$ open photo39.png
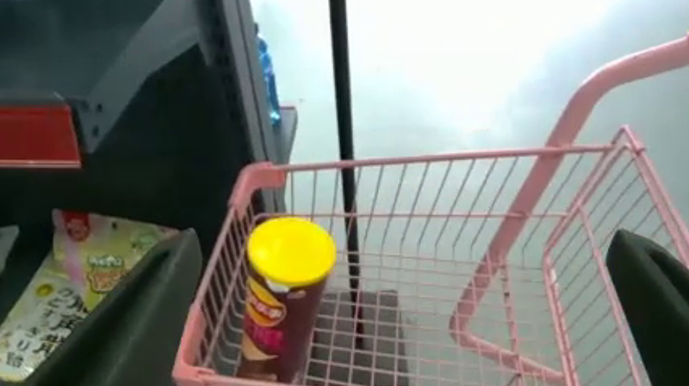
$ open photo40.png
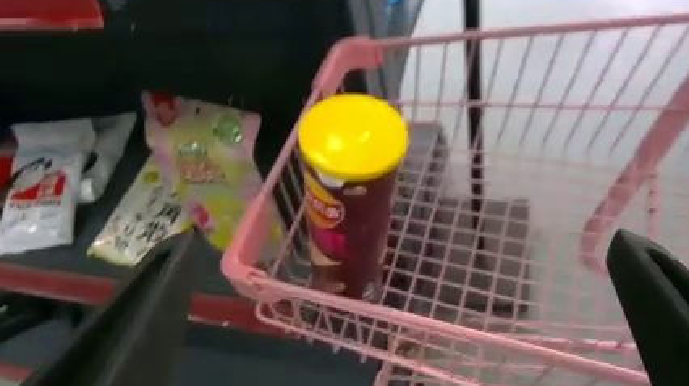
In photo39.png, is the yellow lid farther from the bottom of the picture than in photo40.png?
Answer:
No.
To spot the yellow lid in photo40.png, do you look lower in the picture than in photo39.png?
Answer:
No.
